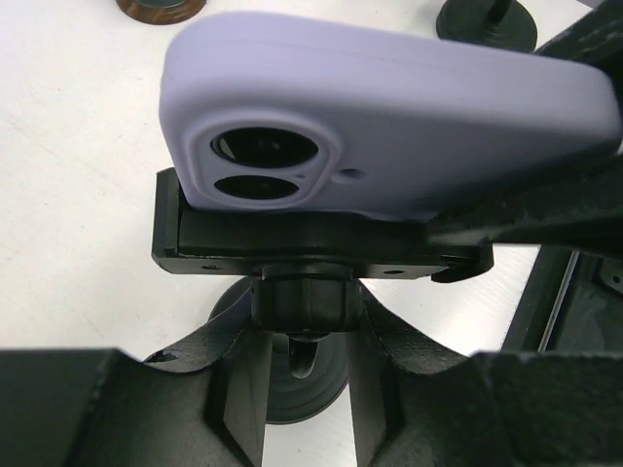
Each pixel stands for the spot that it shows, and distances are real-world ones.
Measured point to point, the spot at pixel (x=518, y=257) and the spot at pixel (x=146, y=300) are 12.2 inches apart.
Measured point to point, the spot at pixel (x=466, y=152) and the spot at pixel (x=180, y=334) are 10.3 inches apart.
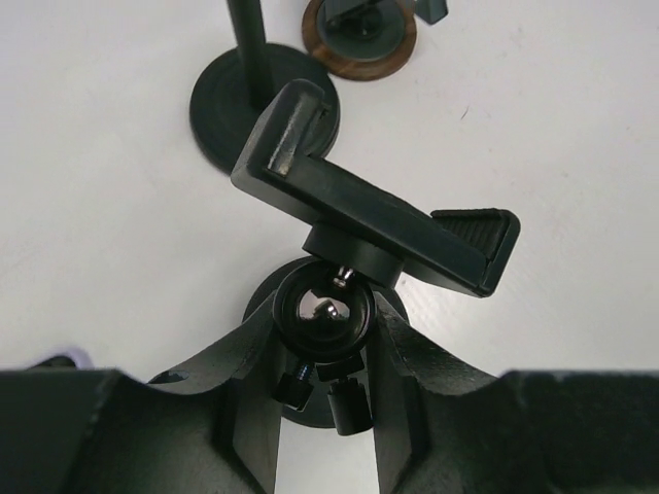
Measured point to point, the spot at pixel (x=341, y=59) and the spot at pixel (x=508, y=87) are 5.4 inches apart.
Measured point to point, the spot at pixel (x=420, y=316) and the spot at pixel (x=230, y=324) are 5.1 inches apart.
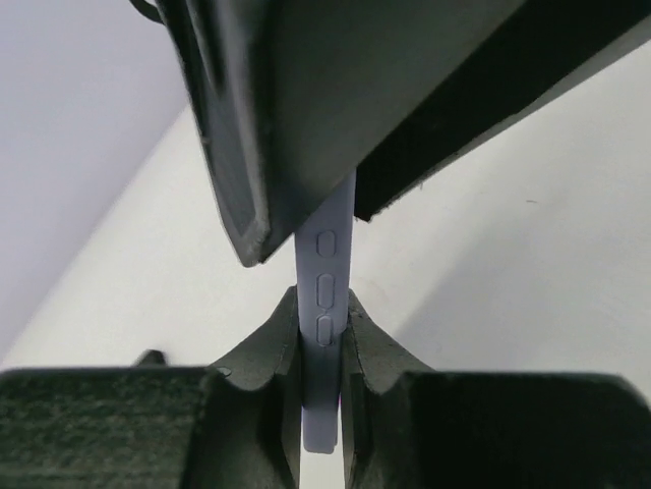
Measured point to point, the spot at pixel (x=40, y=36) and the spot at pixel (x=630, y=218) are 24.8 inches apart.
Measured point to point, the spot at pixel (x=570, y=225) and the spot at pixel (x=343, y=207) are 8.1 inches apart.
